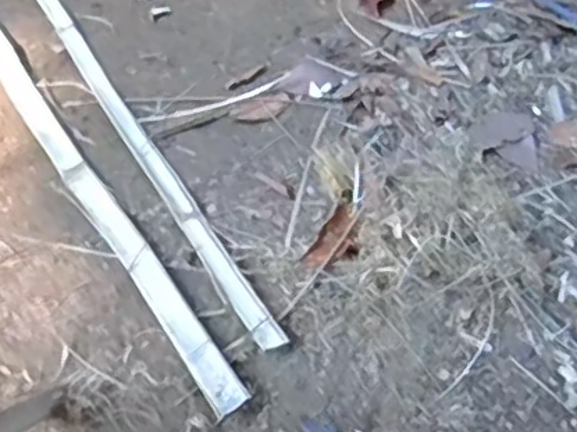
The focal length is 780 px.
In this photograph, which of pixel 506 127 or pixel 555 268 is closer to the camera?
pixel 555 268

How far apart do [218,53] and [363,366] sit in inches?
23.54

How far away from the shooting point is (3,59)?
1.246 metres

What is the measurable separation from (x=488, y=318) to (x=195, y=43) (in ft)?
2.181

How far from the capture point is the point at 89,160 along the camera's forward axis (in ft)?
3.534

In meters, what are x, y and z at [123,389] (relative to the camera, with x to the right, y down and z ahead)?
(-0.162, 0.173, 0.834)

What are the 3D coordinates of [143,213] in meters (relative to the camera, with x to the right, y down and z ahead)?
(-0.176, -0.005, 1.011)

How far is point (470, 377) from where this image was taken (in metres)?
0.855

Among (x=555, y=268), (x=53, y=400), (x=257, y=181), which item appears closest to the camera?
(x=53, y=400)

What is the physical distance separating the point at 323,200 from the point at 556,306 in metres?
0.318

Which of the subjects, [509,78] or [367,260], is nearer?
[367,260]

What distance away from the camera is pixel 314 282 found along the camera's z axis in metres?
0.927

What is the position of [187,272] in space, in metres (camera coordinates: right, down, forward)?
(-0.116, 0.065, 0.951)

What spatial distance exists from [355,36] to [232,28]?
0.664 ft

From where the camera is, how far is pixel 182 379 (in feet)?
2.773

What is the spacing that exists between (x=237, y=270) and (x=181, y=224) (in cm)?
10.5

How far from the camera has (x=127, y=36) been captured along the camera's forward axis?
1.287 m

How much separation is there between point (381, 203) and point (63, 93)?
52.6 cm

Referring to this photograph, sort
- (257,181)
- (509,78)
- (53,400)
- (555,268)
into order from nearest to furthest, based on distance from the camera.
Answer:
(53,400) < (555,268) < (257,181) < (509,78)

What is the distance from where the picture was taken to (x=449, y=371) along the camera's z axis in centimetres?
86.3

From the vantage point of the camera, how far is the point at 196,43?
4.180 ft

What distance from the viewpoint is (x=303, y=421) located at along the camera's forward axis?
84.5 cm

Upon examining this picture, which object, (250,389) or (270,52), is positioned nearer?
(250,389)
